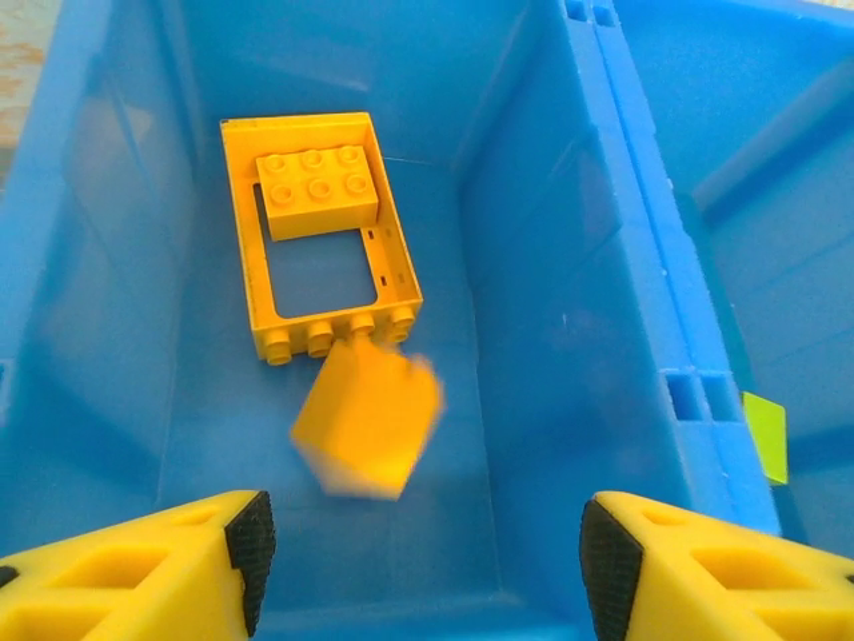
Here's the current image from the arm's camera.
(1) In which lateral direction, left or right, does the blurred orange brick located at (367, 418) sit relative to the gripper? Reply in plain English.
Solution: For alignment with the blurred orange brick located at (367, 418), the direction of travel is left.
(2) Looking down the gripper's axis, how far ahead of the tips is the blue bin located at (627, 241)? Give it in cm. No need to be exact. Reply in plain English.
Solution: The fingertips would draw level with the blue bin located at (627, 241) after a forward move of 7 cm.
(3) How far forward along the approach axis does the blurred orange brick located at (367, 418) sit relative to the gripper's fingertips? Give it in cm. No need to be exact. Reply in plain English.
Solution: In the pointing direction, the distance still to close between the jaws and the blurred orange brick located at (367, 418) is 7 cm.
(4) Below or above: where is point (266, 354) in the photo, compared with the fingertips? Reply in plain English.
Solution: Point (266, 354) appears above the fingertips in the photo.
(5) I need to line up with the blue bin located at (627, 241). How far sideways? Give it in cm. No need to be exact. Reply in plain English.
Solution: Lining my fingers up with the blue bin located at (627, 241) takes a sideways move of 5 cm to the right.
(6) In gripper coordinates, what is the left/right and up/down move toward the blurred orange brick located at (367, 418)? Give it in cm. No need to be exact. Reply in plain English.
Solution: To line the gripper up with the blurred orange brick located at (367, 418) in its own frame, it should move 2 cm to the left and 3 cm down.
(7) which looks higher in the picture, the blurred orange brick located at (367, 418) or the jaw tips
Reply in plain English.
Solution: The blurred orange brick located at (367, 418) is higher in the picture.
